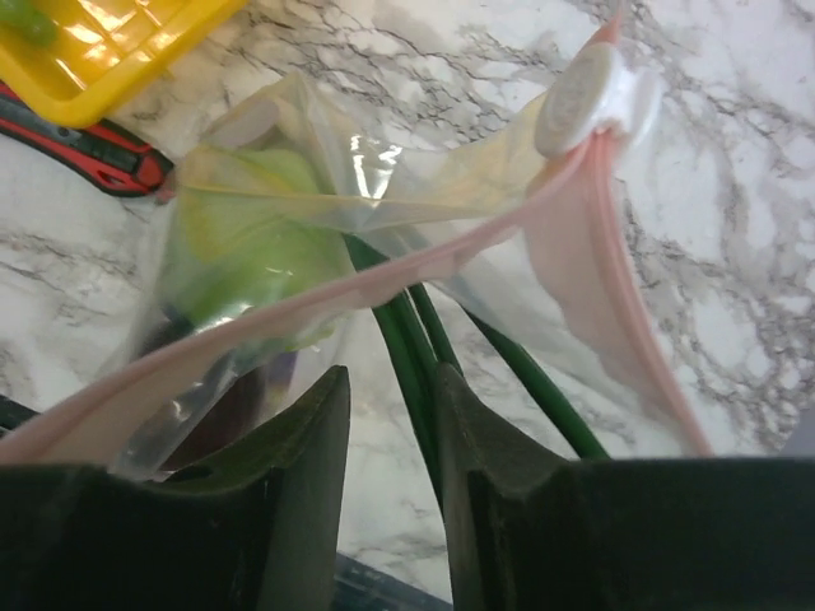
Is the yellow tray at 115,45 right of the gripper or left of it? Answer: left
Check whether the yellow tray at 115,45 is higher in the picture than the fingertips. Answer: yes
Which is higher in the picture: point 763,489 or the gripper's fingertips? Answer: the gripper's fingertips
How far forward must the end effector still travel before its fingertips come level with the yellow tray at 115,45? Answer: about 23.4 cm
